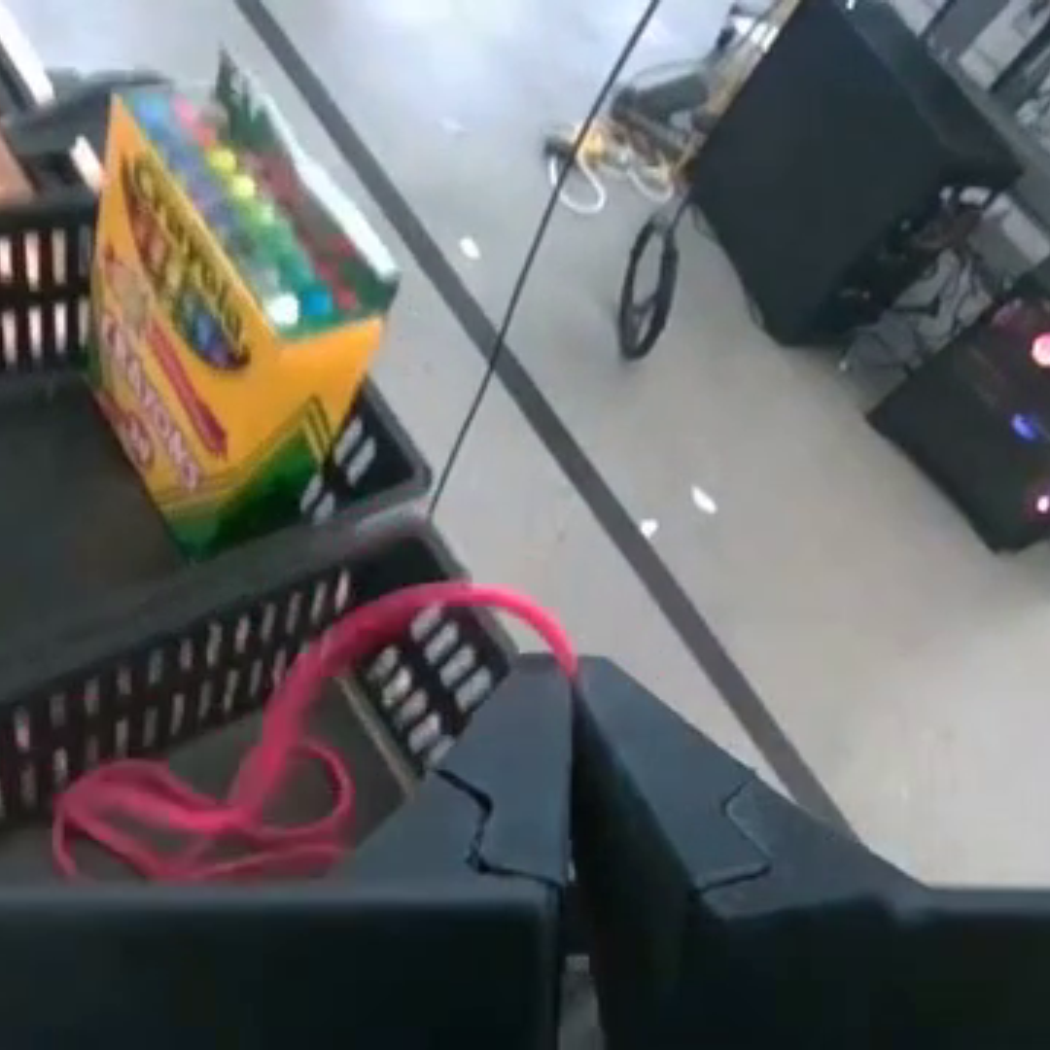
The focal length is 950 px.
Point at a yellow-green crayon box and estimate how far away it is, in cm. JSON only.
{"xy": [246, 278], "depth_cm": 19.0}
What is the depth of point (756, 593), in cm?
179.5
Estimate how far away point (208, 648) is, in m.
0.21
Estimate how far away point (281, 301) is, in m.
0.19
